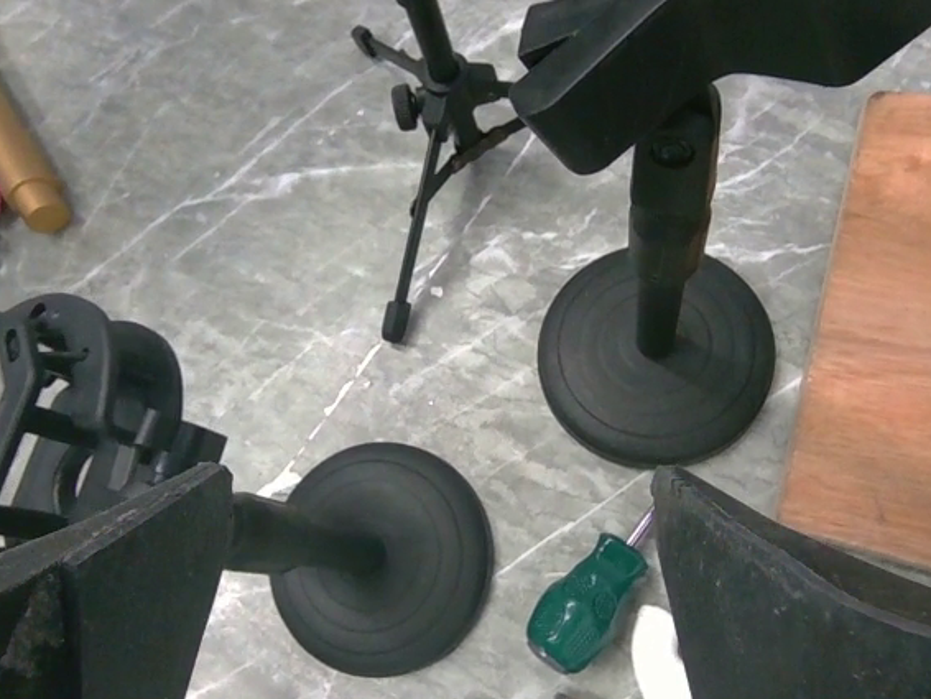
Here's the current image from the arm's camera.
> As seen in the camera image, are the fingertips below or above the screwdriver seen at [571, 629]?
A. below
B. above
B. above
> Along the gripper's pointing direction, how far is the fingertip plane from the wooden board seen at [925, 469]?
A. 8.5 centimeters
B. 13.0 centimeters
A. 8.5 centimeters
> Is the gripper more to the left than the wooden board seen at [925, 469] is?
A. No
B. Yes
B. Yes
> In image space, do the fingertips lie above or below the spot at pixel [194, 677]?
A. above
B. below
A. above
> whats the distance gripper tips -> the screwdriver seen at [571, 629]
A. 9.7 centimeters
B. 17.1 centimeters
B. 17.1 centimeters
